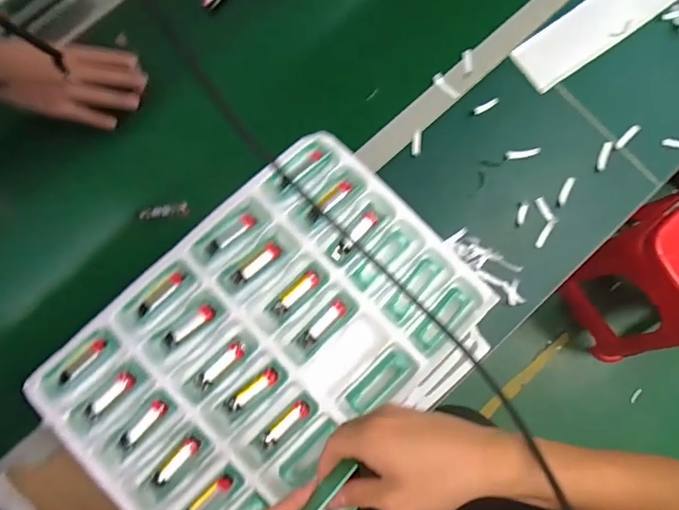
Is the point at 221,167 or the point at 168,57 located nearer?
the point at 168,57

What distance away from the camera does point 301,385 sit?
1.699 feet

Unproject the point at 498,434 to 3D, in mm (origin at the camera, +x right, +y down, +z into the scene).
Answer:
(106, 119, 283)

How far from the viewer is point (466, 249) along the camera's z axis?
0.624 m

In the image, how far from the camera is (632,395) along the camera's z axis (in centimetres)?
125.2

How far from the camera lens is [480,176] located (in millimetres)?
655

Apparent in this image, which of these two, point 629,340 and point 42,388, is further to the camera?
point 629,340

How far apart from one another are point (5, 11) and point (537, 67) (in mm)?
710

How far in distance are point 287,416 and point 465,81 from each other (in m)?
0.532

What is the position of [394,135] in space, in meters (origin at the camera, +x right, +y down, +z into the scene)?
(0.084, -0.172, 0.677)

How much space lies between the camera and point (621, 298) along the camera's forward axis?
1263 millimetres

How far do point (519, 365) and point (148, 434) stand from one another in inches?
42.52

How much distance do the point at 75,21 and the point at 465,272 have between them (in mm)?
635

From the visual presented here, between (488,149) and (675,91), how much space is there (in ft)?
0.967

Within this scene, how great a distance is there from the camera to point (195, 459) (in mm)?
511

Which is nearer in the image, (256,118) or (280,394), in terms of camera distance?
(280,394)

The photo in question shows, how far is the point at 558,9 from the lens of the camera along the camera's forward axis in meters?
0.678

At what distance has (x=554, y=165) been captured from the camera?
640 mm

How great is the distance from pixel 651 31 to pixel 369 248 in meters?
0.561

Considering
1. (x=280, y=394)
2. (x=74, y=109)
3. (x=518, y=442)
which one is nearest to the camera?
(x=518, y=442)

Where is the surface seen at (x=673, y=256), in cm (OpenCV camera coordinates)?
(70.1, 0.4, 88.7)

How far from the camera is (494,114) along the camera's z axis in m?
0.661

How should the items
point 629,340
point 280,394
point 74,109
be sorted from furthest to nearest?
point 629,340 → point 74,109 → point 280,394
